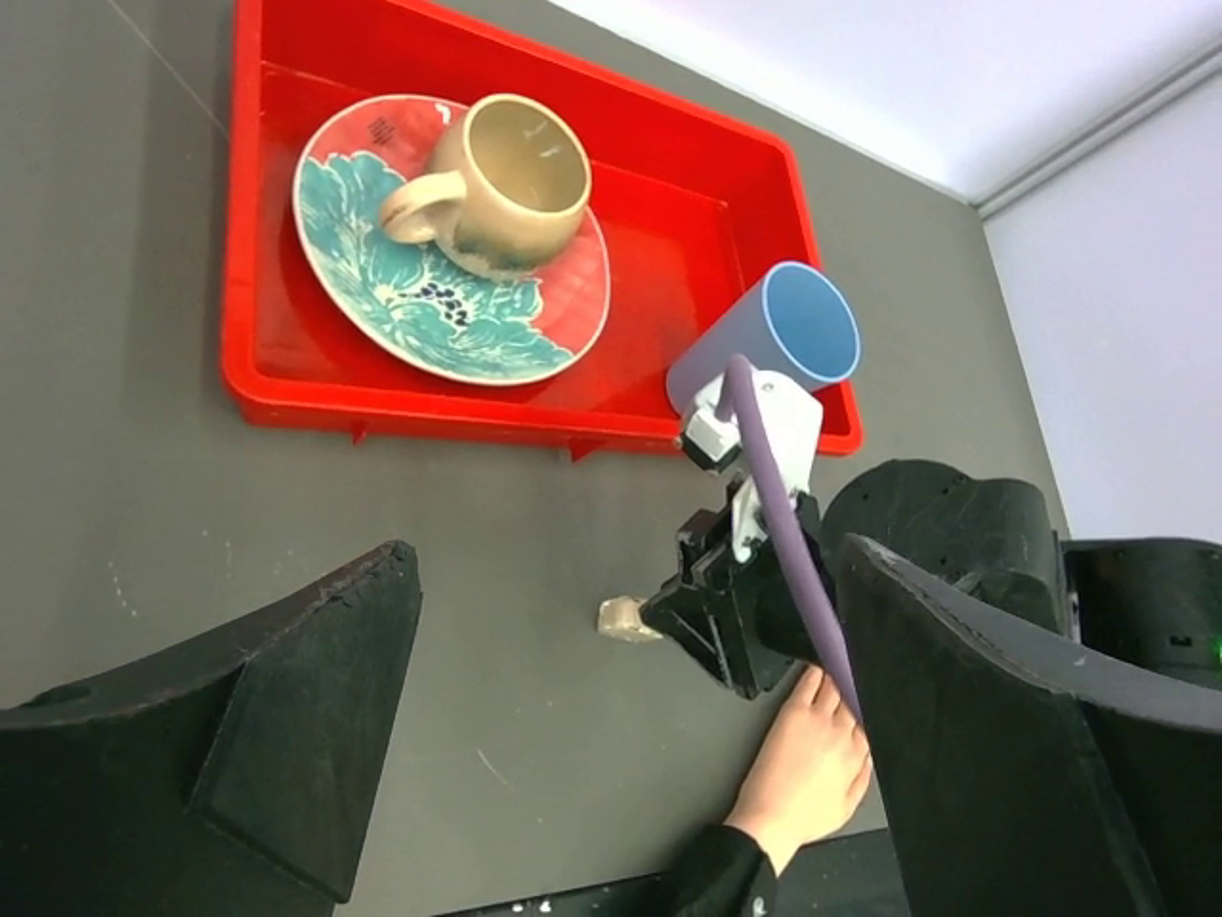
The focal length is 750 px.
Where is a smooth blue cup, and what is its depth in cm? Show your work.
Pixel: (791, 323)
Endpoints: (694, 344), (852, 317)
Size in pixels = sqrt((852 - 694)^2 + (344 - 317)^2) = 160 px
True size ≈ 11.1 cm
Depth = focal length * true size / size in pixels = 750 * 11.1 / 160 = 52.0 cm
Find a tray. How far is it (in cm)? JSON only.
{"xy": [697, 201], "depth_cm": 67.5}
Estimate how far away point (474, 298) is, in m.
0.501
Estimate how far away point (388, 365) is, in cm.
46.2
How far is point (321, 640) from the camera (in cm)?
10.2
